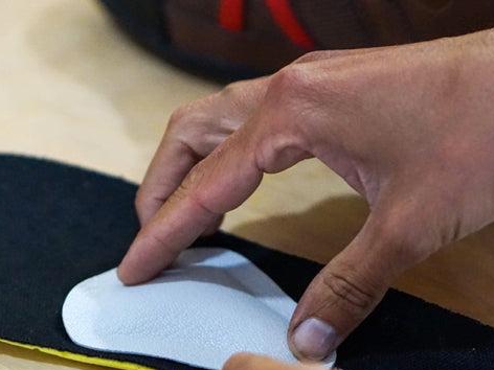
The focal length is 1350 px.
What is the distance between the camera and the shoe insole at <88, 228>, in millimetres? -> 499 millimetres.
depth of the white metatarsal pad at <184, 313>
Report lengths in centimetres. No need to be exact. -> 45 centimetres.
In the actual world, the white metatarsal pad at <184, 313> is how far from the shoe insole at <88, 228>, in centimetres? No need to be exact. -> 7 centimetres.
